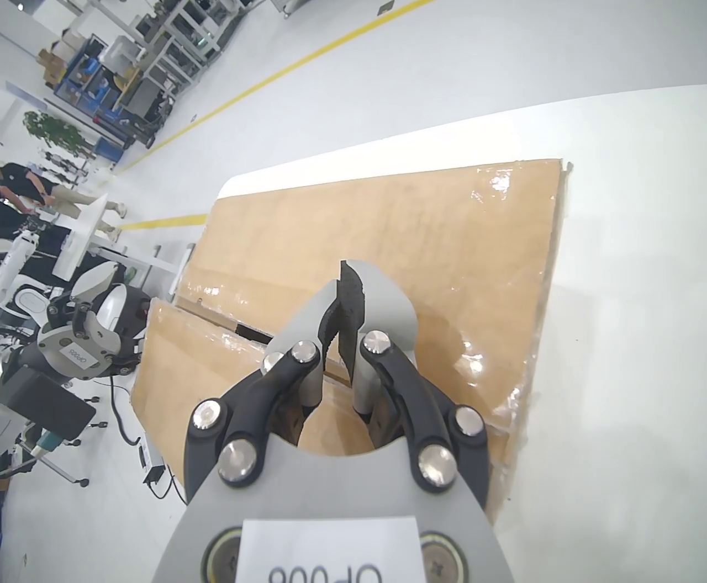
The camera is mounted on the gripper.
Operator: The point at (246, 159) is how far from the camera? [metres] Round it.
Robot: Around 2.10 metres
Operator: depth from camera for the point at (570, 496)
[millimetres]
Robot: Around 177 millimetres
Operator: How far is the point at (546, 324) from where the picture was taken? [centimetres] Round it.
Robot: Around 22 centimetres
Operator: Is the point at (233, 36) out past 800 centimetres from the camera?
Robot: No
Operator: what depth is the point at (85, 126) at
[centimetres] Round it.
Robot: Around 497 centimetres
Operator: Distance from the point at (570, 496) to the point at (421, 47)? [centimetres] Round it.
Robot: Around 189 centimetres
